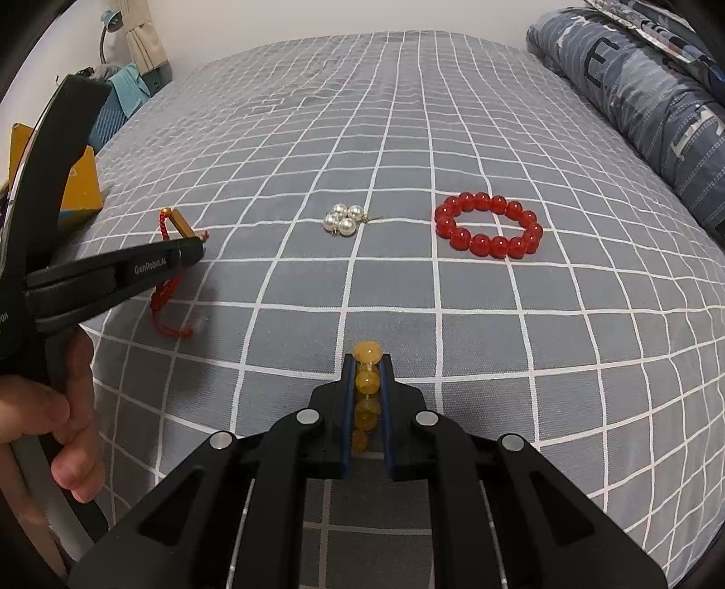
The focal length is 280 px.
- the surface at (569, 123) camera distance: 34.5 cm.
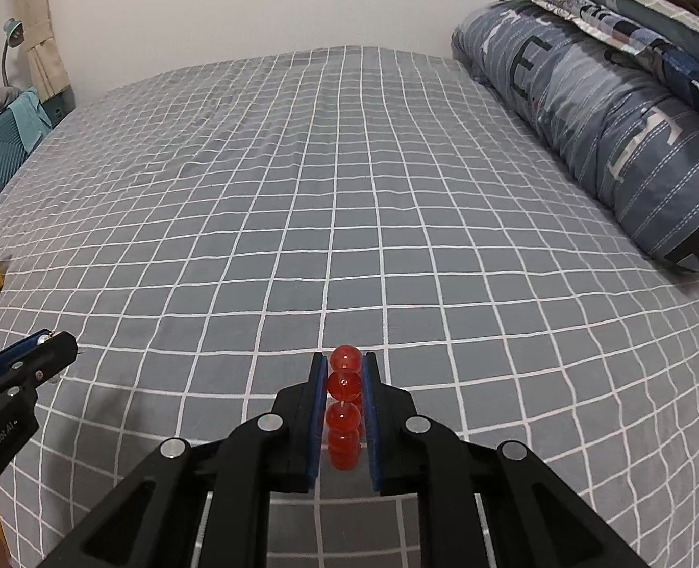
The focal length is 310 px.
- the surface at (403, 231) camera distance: 32.9 cm.
